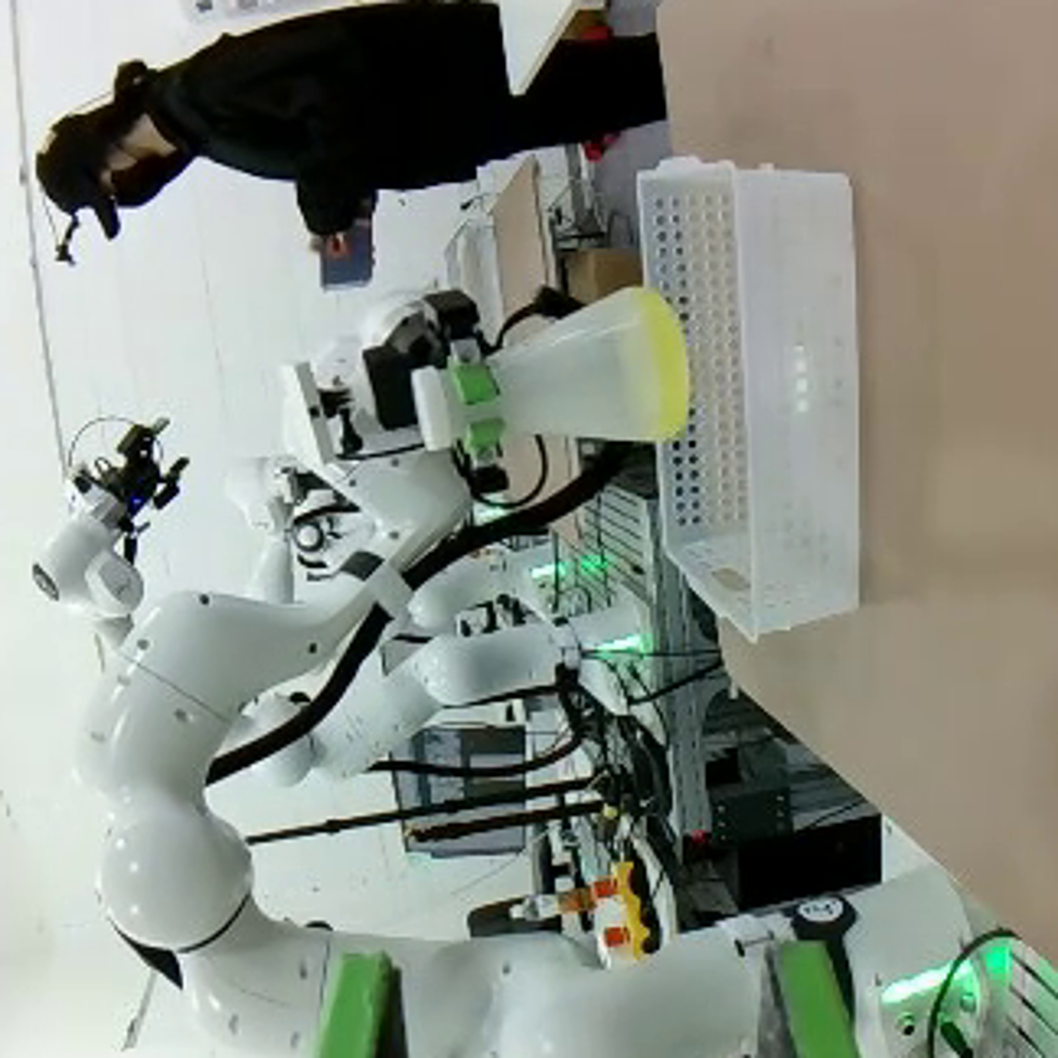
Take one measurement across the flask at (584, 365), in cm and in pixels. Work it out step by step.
Real size ≈ 12.8 cm
Opposite edges: (494, 365), (687, 365)
Size in the image = 687 − 494 = 193 px
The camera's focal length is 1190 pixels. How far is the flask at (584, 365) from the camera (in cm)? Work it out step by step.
Depth = focal length × real size / size in the image = 1190 × 12.8 / 193 = 78.9 cm
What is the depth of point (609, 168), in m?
3.956
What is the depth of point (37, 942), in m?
4.934
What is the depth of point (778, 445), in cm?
67.9
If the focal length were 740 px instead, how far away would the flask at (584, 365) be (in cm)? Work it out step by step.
Depth = focal length × real size / size in the image = 740 × 12.8 / 193 = 49.1 cm
